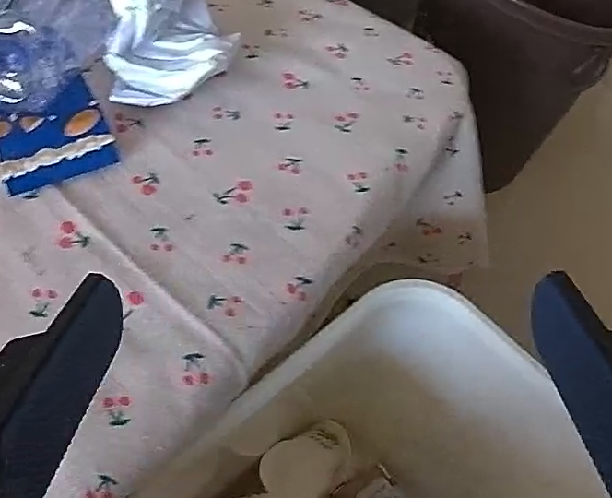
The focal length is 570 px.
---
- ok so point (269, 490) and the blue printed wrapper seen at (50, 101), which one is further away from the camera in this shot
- Point (269, 490).
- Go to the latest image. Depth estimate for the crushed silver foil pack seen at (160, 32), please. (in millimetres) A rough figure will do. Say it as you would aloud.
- Two hundred sixty-one millimetres.
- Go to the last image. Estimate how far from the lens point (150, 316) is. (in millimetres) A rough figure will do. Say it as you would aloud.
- Two hundred sixteen millimetres.
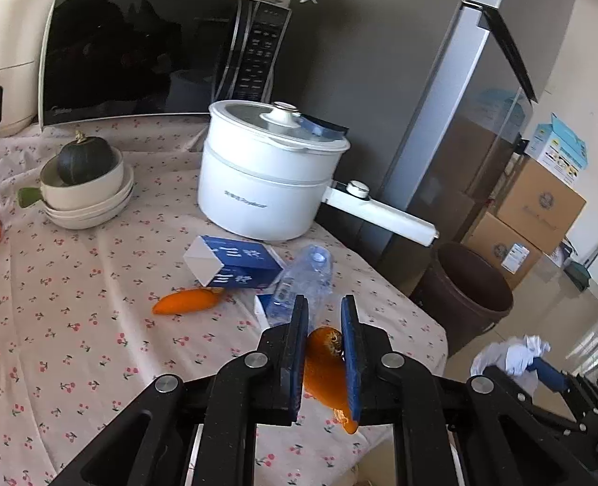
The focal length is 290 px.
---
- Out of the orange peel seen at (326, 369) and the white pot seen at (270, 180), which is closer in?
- The orange peel.
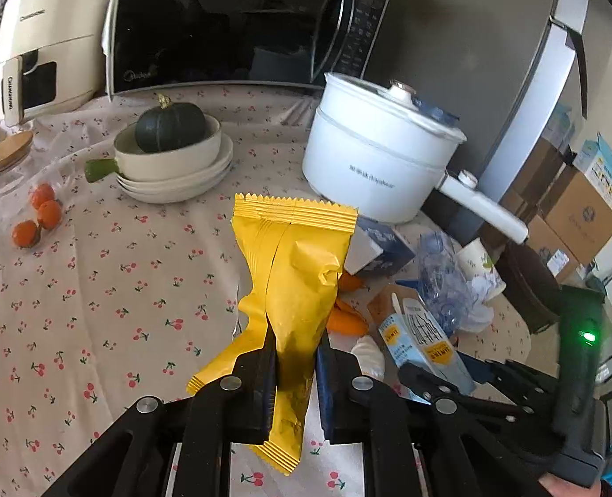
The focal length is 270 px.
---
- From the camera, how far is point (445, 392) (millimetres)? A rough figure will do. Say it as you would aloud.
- One hundred forty-one millimetres.
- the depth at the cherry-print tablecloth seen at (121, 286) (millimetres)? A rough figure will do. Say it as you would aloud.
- Two hundred twenty-five millimetres.
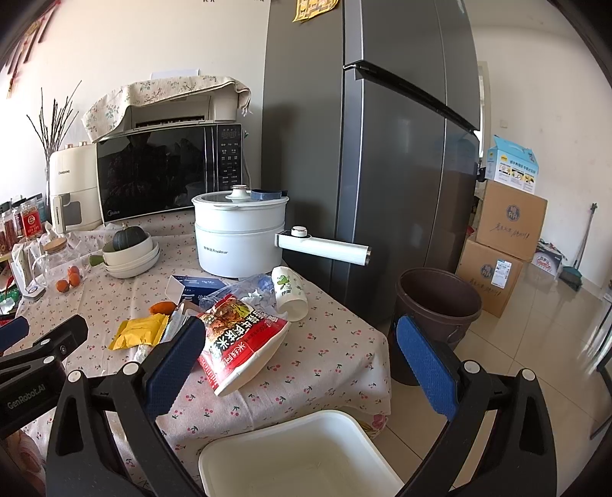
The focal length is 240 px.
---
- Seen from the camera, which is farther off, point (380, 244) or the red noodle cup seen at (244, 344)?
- Point (380, 244).
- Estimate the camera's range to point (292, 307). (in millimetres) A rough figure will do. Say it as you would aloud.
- Three hundred eighty-four millimetres.
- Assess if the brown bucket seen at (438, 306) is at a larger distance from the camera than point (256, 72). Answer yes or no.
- No.
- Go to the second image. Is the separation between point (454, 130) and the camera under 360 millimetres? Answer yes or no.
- No.
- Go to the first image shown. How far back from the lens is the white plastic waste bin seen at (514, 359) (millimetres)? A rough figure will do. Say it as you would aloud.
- Two hundred ninety-eight millimetres.
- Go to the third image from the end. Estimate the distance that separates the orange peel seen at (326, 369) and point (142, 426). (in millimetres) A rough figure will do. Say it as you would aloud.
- Sixty-nine millimetres.
